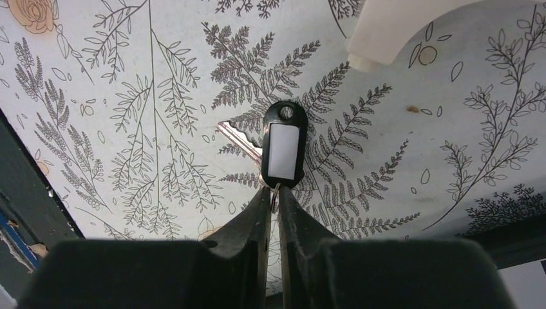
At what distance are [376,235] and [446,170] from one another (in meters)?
0.05

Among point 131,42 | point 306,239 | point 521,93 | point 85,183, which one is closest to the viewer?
point 306,239

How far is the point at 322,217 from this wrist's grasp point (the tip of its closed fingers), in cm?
3.5

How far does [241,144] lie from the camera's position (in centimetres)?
15.1

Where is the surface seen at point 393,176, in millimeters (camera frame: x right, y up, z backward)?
(61, -9, -143)

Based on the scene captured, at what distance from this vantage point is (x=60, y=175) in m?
0.19

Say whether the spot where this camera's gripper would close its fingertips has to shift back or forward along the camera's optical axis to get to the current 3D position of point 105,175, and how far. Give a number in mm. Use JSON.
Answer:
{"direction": "forward", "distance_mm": 30}

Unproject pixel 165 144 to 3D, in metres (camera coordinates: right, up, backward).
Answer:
(-0.064, 0.008, -0.160)

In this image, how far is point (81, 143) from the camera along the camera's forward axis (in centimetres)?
17.2

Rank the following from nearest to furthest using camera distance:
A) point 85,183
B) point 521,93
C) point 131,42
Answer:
point 521,93, point 131,42, point 85,183

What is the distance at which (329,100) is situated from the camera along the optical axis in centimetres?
13.2

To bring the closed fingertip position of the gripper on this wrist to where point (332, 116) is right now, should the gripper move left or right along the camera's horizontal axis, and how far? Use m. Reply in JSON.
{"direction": "right", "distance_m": 0.028}

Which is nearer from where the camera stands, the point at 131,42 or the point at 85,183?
the point at 131,42

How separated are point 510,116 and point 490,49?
3.1cm

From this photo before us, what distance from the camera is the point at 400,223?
0.504 ft

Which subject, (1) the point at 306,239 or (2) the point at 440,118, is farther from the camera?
(2) the point at 440,118

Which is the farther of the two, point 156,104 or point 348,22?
point 156,104

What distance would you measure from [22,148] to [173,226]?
11.2 centimetres

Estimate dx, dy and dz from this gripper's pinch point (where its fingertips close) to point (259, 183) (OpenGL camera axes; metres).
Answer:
(-0.009, 0.004, -0.010)

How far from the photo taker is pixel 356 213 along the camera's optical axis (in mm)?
156

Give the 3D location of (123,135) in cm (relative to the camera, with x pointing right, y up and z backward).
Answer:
(-8.9, 1.3, -16.3)

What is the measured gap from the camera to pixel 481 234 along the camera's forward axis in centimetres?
14.2

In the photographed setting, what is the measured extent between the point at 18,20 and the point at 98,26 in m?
0.05

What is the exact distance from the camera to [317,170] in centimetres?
15.0

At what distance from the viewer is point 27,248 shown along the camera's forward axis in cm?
22.8

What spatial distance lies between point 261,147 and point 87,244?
0.12m
